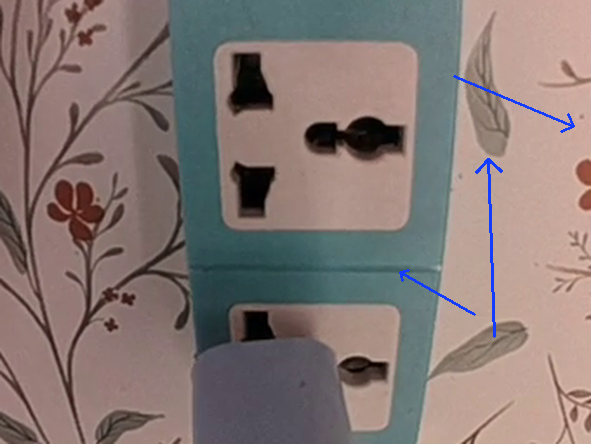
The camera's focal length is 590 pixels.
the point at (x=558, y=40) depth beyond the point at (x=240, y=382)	2.2 cm
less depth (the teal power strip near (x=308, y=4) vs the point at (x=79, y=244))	the teal power strip near (x=308, y=4)
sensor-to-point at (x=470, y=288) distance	14.6 cm
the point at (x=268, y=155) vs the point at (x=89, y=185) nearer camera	the point at (x=268, y=155)
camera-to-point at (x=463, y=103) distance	12.7 cm
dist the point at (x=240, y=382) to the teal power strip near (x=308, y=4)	6.4 cm
